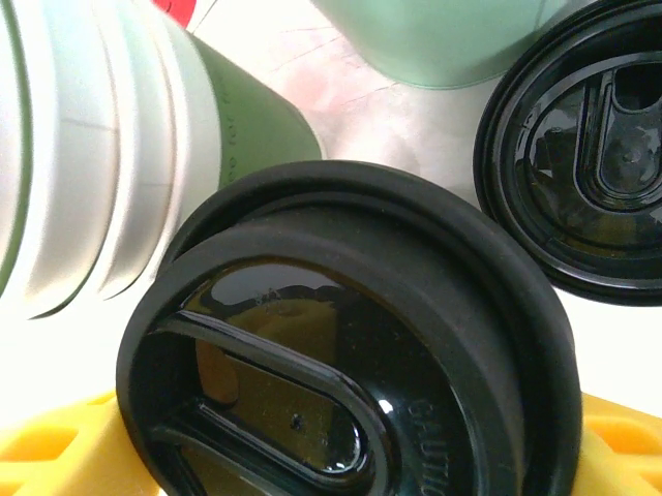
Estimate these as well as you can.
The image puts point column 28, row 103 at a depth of 5.9 centimetres.
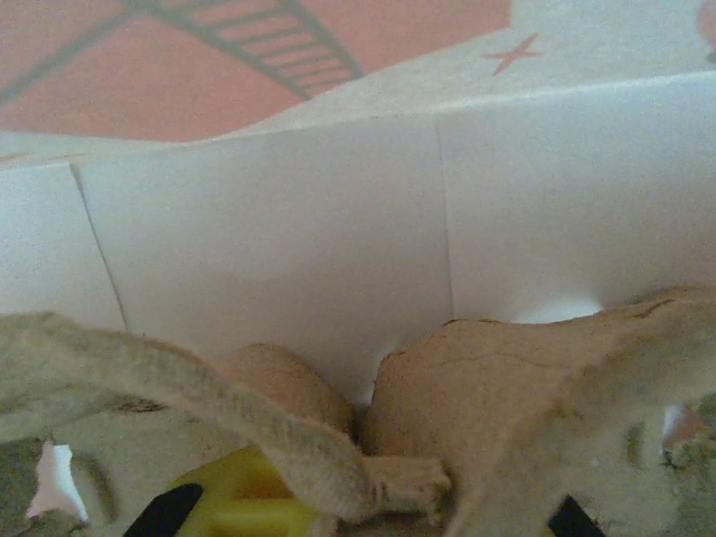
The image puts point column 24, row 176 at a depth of 7.5 centimetres.
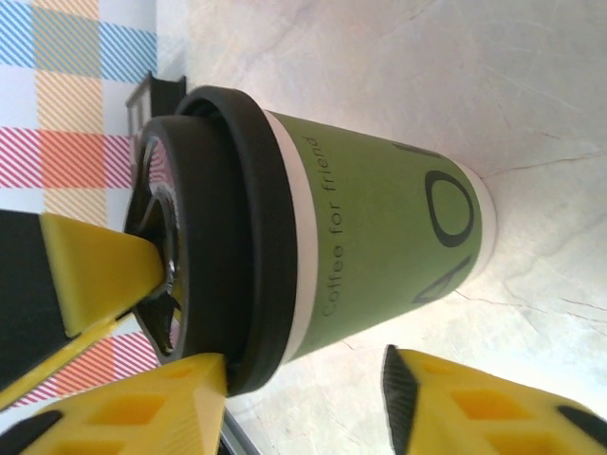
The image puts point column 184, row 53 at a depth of 45.9 centimetres.
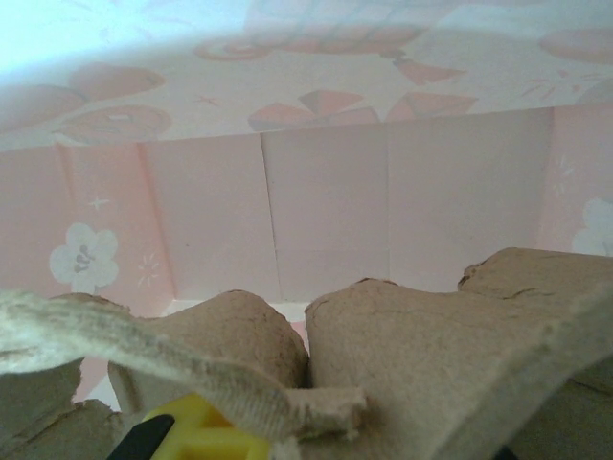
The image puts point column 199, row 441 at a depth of 6.2 centimetres.
